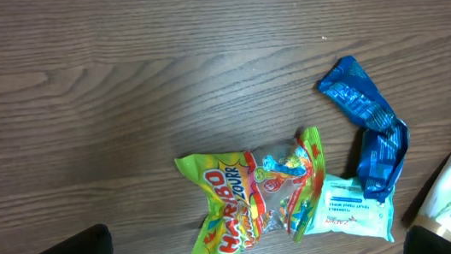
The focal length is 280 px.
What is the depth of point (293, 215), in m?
0.332
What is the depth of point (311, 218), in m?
0.325
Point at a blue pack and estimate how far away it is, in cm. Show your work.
Position in the image: (347, 85)
Edges: (341, 59), (395, 183)
Apparent span = sqrt((395 - 341)^2 + (183 - 59)^2) = 135 px
Real span ≈ 16.3 cm
Depth = focal length * real span / apparent span = 280 * 16.3 / 135 = 33.8 cm
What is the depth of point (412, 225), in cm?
38.3
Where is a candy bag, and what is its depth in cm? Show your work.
Position in the image: (350, 214)
Edges: (349, 233), (354, 178)
Apparent span = sqrt((354 - 349)^2 + (233 - 178)^2) = 55 px
Real span ≈ 7.0 cm
Depth = focal length * real span / apparent span = 280 * 7.0 / 55 = 35.6 cm
